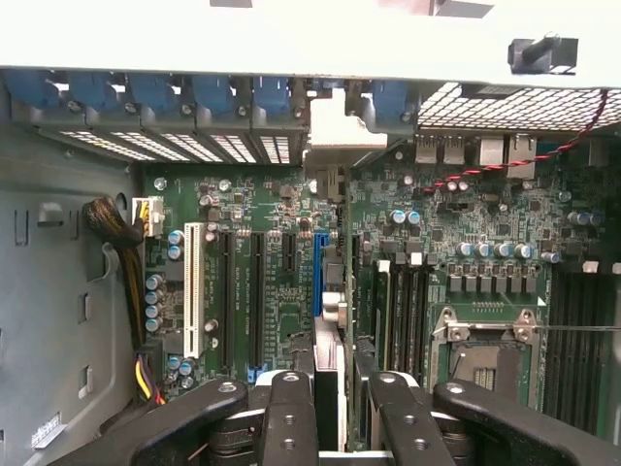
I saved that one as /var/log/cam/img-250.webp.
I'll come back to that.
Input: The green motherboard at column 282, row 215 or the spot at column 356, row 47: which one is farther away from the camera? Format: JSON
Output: {"estimate": "green motherboard at column 282, row 215"}
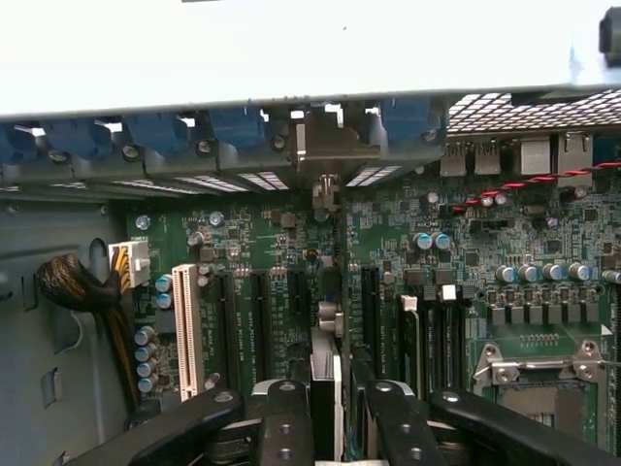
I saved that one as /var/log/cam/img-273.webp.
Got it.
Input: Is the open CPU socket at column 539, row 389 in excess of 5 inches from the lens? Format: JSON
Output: {"estimate": true}
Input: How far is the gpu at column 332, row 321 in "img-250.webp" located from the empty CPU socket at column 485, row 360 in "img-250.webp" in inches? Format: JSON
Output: {"estimate_in": 6.5}
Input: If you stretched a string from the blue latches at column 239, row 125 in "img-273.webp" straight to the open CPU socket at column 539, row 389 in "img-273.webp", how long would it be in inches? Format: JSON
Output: {"estimate_in": 8.8}
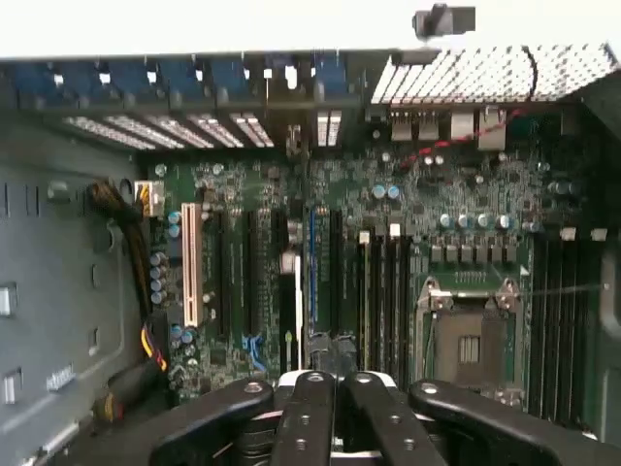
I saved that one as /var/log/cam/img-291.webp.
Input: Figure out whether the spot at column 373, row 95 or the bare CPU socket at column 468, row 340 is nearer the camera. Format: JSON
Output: {"estimate": "spot at column 373, row 95"}
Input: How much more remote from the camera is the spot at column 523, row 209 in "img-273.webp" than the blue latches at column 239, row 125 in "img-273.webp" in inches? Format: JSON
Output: {"estimate_in": 4.7}
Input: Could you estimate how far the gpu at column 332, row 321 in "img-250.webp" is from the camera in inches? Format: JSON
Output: {"estimate_in": 5.9}
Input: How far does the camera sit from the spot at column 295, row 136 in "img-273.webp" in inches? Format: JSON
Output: {"estimate_in": 4.1}
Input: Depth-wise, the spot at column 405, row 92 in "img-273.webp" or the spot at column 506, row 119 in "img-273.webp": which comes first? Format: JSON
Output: {"estimate": "spot at column 405, row 92 in \"img-273.webp\""}
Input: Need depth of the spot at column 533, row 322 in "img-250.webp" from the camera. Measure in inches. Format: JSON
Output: {"estimate_in": 10.3}
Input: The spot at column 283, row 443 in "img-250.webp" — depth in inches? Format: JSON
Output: {"estimate_in": 3.0}
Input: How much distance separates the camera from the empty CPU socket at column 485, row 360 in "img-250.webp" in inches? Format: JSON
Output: {"estimate_in": 10.2}
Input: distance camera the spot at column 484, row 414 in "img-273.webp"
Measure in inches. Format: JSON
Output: {"estimate_in": 3.7}
